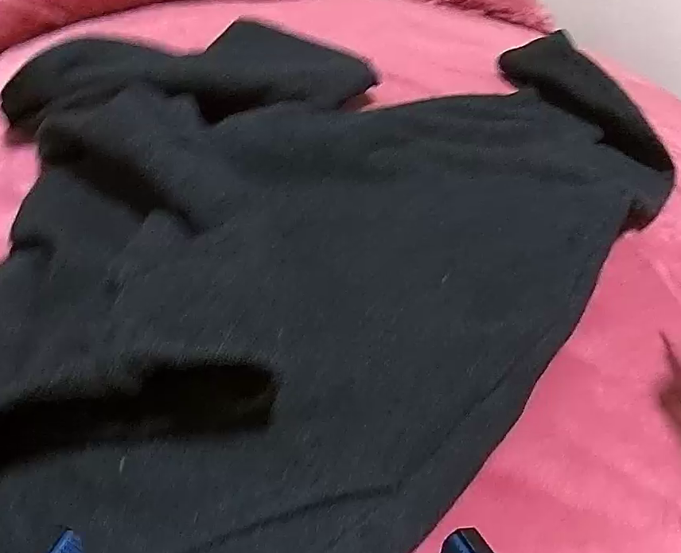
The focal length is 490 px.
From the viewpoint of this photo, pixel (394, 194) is 29.4 cm away.
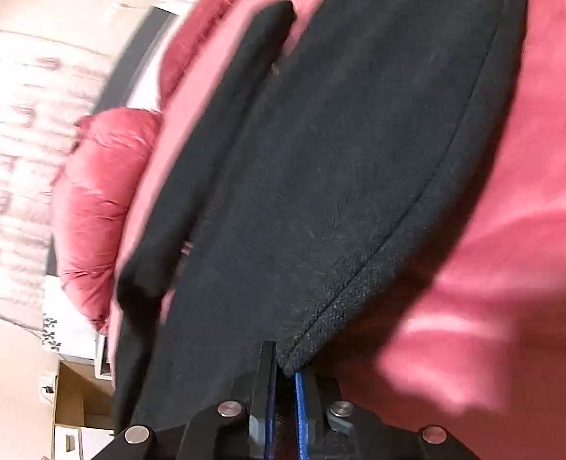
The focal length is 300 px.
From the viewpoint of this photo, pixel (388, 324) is 12.3 cm away.
